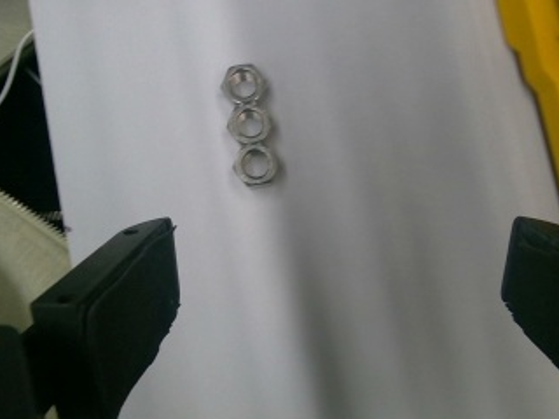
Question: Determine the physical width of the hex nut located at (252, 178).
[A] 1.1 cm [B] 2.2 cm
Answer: [B] 2.2 cm

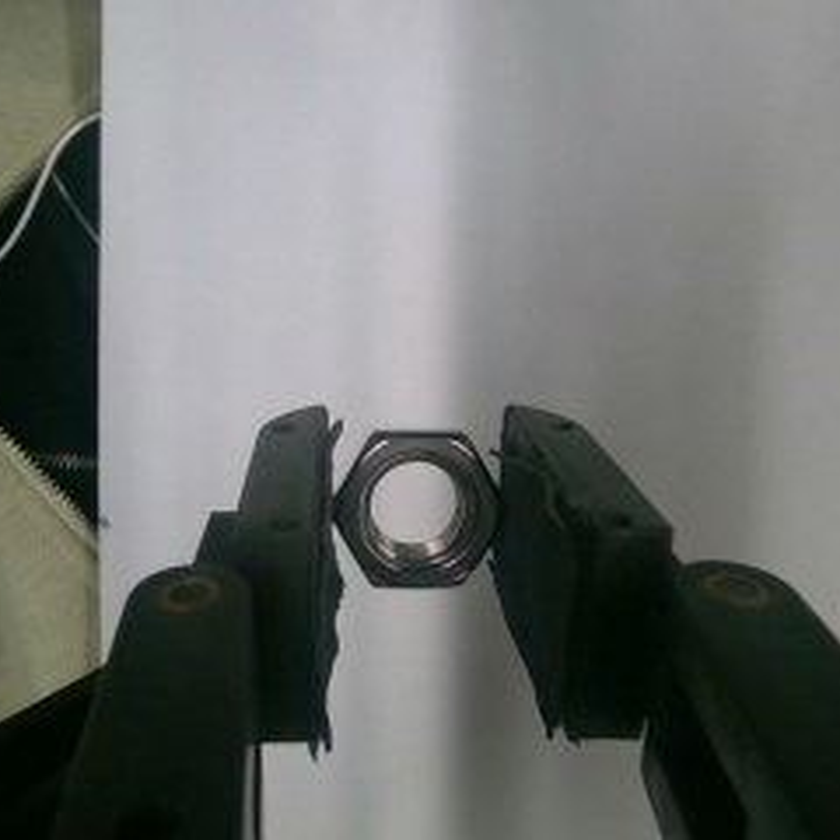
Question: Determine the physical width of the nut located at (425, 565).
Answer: 2.0 cm

